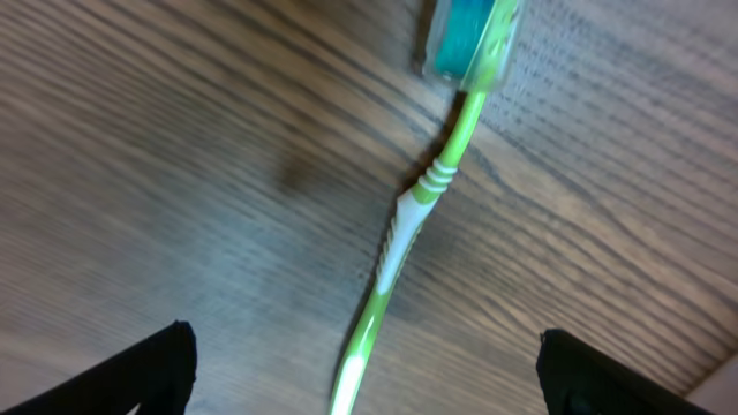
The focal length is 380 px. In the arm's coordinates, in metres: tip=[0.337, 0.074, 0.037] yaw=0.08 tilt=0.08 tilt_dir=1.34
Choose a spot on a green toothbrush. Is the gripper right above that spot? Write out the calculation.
Green toothbrush: at (475, 23)
Where the gripper would land: (365, 252)
Gap right in the picture ≈ 0.029 m
Gap up in the picture ≈ 0.076 m
Picture right, in the arm's axes = (cos(yaw), sin(yaw)) = (cos(0.08), sin(0.08)) = (0.997, 0.080)
Picture up, in the arm's axes = (-sin(yaw), cos(yaw)) = (-0.080, 0.997)
Move = gap right × picture right + gap up × picture up = 0.029 × (0.997, 0.080) + 0.076 × (-0.080, 0.997) = (0.023, 0.078) m
New position = tip + move = (0.337, 0.074) + (0.023, 0.078) = (0.360, 0.152) m
Distance to move = √(0.023² + 0.078²) = 0.081 m
Lined up (within 0.02 m)? 0.081 ≥ 0.02, so no
